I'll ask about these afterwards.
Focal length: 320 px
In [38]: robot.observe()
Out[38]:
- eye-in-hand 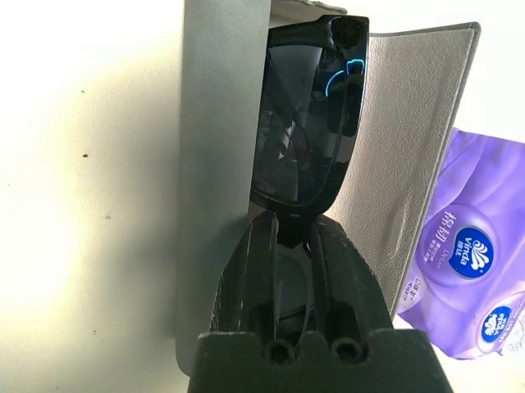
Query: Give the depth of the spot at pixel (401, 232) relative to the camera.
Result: 13.3 centimetres
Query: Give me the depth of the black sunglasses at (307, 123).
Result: 10.9 centimetres
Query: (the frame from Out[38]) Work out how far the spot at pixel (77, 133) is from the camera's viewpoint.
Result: 10.9 centimetres
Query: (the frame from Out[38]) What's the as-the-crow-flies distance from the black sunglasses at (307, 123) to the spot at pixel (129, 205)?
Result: 7.4 centimetres
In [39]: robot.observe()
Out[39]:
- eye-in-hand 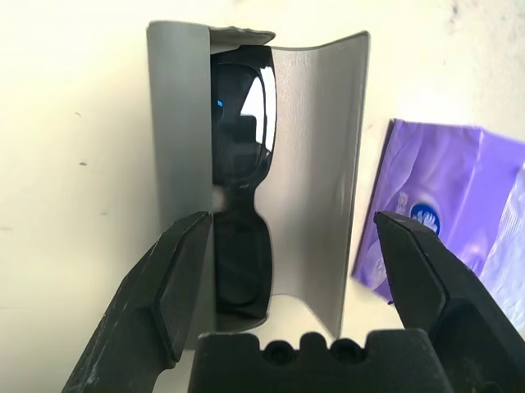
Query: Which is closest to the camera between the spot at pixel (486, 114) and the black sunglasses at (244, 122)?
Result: The black sunglasses at (244, 122)
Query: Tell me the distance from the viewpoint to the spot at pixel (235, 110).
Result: 14.7 centimetres
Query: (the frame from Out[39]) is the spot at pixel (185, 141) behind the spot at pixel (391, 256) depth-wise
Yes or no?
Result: Yes
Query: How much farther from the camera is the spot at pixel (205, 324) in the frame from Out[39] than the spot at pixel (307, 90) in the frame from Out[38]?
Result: 5.1 centimetres
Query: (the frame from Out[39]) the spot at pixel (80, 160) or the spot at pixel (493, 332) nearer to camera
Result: The spot at pixel (493, 332)
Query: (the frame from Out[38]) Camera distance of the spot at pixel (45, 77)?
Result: 9.9 centimetres
